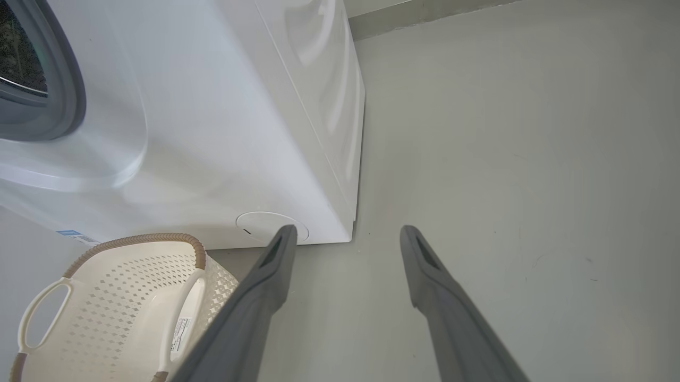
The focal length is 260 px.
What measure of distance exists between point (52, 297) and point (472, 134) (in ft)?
2.389

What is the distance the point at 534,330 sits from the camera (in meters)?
0.284

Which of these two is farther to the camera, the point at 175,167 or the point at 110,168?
the point at 110,168

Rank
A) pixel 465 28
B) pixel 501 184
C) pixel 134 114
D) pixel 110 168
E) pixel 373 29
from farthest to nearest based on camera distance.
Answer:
1. pixel 373 29
2. pixel 465 28
3. pixel 501 184
4. pixel 110 168
5. pixel 134 114

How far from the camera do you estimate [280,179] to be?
0.940ft

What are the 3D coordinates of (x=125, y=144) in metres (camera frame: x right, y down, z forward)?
(-0.236, -0.048, 0.282)

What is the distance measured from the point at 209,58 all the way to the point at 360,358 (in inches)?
14.03

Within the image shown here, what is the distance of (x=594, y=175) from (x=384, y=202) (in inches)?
11.78

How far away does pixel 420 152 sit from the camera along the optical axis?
0.477 meters

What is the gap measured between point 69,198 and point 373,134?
0.516 metres

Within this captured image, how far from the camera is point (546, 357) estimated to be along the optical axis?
0.267m

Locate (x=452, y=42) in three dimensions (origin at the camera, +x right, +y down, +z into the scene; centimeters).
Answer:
(27.9, -36.1, 63.8)

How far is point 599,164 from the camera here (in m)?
0.361

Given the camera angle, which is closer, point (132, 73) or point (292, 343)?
point (132, 73)

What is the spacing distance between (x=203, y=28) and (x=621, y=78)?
0.642m

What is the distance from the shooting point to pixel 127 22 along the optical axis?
0.535 feet

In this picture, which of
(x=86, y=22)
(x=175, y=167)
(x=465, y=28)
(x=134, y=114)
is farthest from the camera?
(x=465, y=28)

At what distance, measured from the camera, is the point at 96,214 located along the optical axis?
0.402 metres

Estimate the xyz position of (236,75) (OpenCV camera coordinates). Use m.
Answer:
(-0.075, -0.082, 0.190)

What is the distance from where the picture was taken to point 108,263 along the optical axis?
0.423 metres

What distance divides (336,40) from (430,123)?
0.233 meters

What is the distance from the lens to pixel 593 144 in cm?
38.1

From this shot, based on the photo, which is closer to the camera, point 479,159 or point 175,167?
point 175,167
